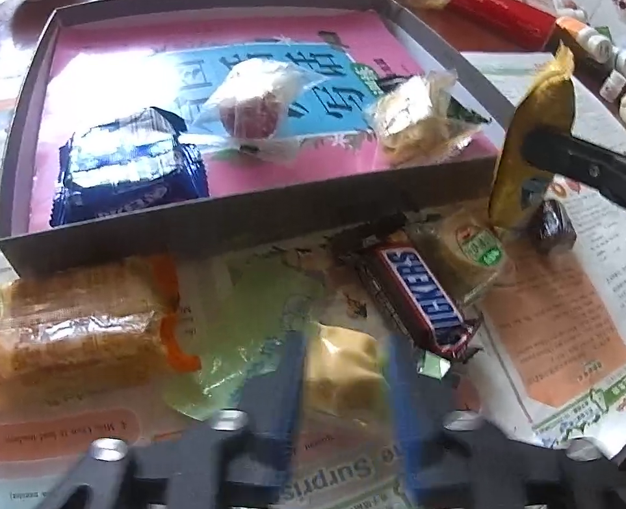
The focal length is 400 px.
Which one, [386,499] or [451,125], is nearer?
[386,499]

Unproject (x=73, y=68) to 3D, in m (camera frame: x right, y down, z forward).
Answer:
(-0.167, -0.123, 0.217)

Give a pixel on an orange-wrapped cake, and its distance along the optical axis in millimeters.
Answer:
[71,334], 118 millimeters

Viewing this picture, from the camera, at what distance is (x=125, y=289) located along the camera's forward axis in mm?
132

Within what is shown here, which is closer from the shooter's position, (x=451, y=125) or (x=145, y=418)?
(x=145, y=418)

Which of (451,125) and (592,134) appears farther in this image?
(592,134)

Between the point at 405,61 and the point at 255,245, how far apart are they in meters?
0.221

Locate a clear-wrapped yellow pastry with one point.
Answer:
(417, 113)

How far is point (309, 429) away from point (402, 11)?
13.73 inches

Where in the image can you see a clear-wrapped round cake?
(254, 100)

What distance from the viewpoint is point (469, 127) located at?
0.664 ft

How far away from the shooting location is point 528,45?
1.509 ft

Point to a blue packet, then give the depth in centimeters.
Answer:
[130,172], 15.1 centimeters

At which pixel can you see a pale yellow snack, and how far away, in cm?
(346, 370), 11.4 cm

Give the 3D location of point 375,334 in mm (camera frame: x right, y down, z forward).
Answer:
(27, 35, 170)

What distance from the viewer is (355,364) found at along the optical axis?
4.56 inches

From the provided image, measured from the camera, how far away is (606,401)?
16.4 cm

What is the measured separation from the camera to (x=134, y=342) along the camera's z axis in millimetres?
124

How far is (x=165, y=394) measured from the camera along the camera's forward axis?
0.138m

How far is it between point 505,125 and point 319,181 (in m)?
0.174

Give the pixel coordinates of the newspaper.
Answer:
(573, 334)

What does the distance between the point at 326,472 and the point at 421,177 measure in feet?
0.454

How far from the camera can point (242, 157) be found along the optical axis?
202 mm
